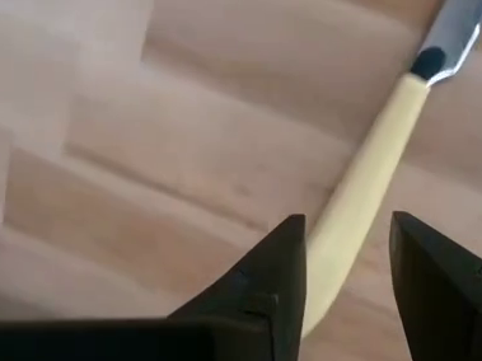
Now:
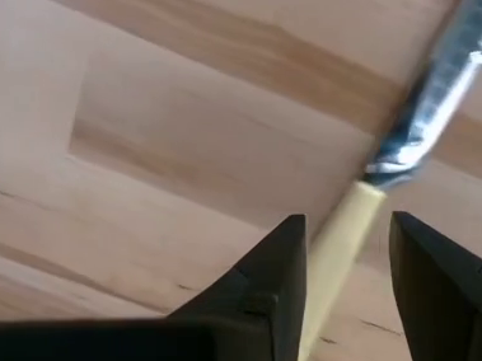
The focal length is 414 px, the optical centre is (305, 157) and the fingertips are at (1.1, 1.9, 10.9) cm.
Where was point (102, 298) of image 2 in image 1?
[171, 202]
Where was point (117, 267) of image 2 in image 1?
[184, 172]
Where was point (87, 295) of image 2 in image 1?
[159, 200]
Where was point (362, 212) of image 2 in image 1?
[408, 107]
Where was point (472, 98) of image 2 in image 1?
out of view
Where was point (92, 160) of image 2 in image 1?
[164, 69]
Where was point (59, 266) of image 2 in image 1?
[135, 172]
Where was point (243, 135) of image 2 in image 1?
[298, 36]
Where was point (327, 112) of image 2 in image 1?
[375, 9]
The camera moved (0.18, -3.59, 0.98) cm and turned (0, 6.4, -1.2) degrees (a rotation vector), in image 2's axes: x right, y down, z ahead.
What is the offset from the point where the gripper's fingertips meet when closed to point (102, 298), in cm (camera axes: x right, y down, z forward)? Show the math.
Same point in image 1: (171, 202)
Lens distortion: small
Without the rotation = (171, 202) rotated by (0, -6.4, 1.2) degrees = (117, 201)
Disparity in y = 201 - 298 = -97 px
Pixels from centre = 201 - 157 = 44 px
Depth = (focal length * move down - pixels from centre * move ahead) / disparity = (414 * (-3.59) - 44 * 0.98) / (-97) = (-1486.26 - 43.12) / (-97) = -1529.38 / (-97) = 15.8 cm
Right of the camera = (x - centre x) * depth / focal length = (102 - 305) * 15.8 / 414 = -7.7 cm
Down from the camera = (y - centre y) * depth / focal length = (298 - 157) * 15.8 / 414 = 5.4 cm
From the fingertips = (right, down, depth) - fingertips = (-7.7, 5.4, 15.8) - (1.1, 1.9, 10.9) = (-8.8, 3.5, 4.9) cm
Is that point where the fingertips would close? no
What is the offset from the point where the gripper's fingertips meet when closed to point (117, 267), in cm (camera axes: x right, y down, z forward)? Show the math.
Same point in image 1: (184, 172)
Lens distortion: small
Without the rotation = (184, 172) rotated by (0, -6.4, 1.2) degrees = (132, 169)
Disparity in y = 169 - 267 = -98 px
Pixels from centre = 169 - 157 = 12 px
Depth = (focal length * move down - pixels from centre * move ahead) / disparity = (414 * (-3.59) - 12 * 0.98) / (-98) = (-1486.26 - 11.76) / (-98) = -1498.02 / (-98) = 15.3 cm
Right of the camera = (x - centre x) * depth / focal length = (117 - 305) * 15.3 / 414 = -6.9 cm
Down from the camera = (y - centre y) * depth / focal length = (267 - 157) * 15.3 / 414 = 4.1 cm
From the fingertips = (right, down, depth) - fingertips = (-6.9, 4.1, 15.3) - (1.1, 1.9, 10.9) = (-8.0, 2.2, 4.4) cm
Is that point where the fingertips would close? no
